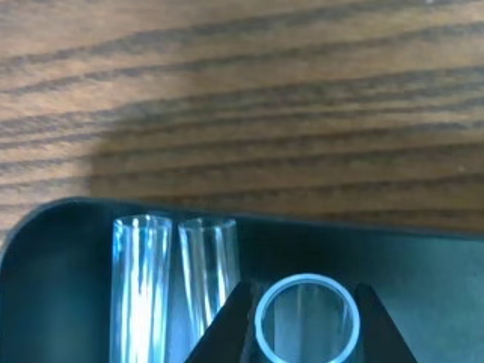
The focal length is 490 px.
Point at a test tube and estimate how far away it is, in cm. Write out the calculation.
Location: (142, 231)
Edge pixels: (112, 320), (166, 321)
Apparent span = √((166 - 112)² + (321 - 320)²) = 54 px
Actual span ≈ 1.6 cm
Depth = focal length · actual span / apparent span = 490 · 1.6 / 54 = 14.5 cm
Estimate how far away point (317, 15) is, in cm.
14.7
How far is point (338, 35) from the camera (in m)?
0.146
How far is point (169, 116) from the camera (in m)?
0.152
